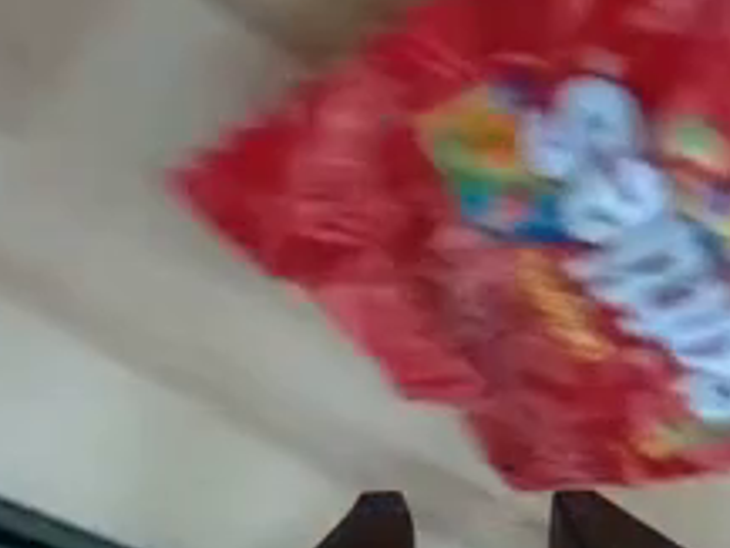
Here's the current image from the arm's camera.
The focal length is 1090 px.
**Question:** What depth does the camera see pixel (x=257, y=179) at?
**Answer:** around 0.118 metres

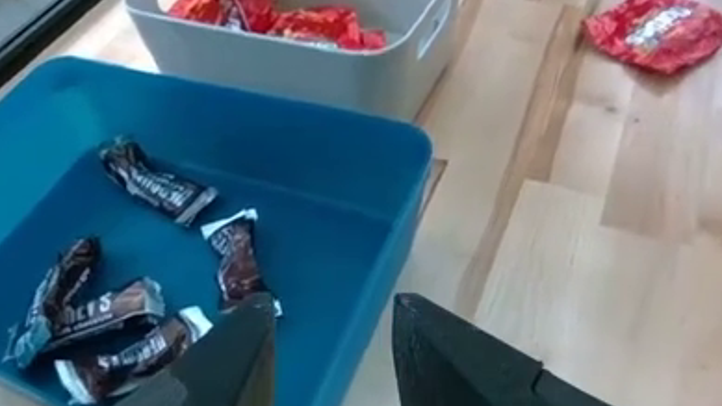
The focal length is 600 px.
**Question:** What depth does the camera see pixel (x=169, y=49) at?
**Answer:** around 0.368 metres

